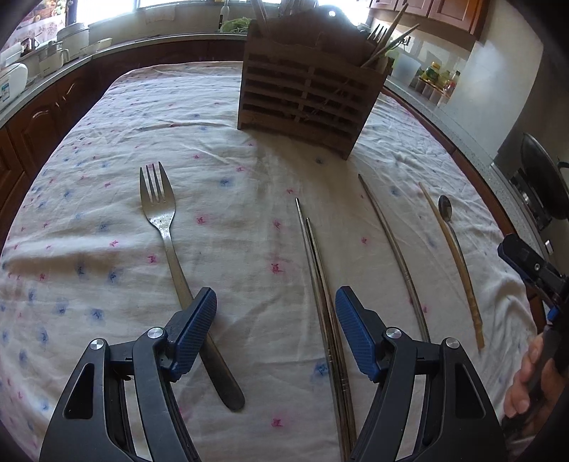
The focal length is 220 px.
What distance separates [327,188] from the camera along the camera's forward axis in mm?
209

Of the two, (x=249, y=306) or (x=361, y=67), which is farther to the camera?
(x=361, y=67)

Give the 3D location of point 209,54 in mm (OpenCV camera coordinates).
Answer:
(-338, -955, 844)

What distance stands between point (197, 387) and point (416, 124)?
685 millimetres

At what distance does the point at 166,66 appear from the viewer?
361 millimetres

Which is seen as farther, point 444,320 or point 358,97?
point 358,97

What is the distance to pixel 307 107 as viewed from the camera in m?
0.212

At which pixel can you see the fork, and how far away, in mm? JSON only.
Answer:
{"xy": [167, 238], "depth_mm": 143}

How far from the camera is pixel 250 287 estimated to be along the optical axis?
0.138 meters

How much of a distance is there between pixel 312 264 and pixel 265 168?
0.349 feet

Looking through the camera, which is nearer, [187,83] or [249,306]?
[249,306]

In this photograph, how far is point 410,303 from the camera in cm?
15.1

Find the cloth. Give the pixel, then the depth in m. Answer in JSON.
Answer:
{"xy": [107, 277], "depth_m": 0.117}

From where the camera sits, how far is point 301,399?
0.333 ft

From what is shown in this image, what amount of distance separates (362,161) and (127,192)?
268mm

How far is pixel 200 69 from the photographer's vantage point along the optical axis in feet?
1.237

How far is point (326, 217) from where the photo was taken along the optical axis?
0.186 m

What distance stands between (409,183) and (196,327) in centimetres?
30.2

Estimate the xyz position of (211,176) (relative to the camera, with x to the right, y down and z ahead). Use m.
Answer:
(-0.056, -0.052, 0.189)
